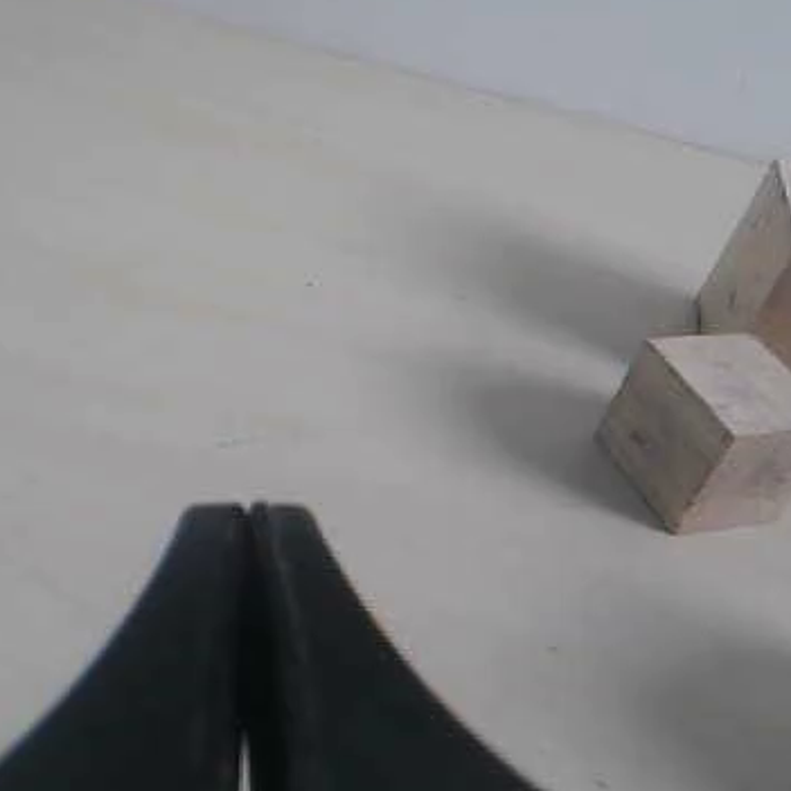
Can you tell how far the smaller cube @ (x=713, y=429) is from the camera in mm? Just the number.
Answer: 356
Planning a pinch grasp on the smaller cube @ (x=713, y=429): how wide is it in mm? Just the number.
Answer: 70
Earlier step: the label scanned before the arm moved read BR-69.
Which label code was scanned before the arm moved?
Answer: BR-69
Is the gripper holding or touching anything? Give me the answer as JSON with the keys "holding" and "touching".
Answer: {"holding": null, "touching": null}
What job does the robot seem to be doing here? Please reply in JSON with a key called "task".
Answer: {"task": "possibly picking up or arranging blocks, though no action is clearly under way"}
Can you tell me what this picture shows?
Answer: A dark gripper points over a pale surface, with two wooden-looking blocks casting soft shadows at the right edge.
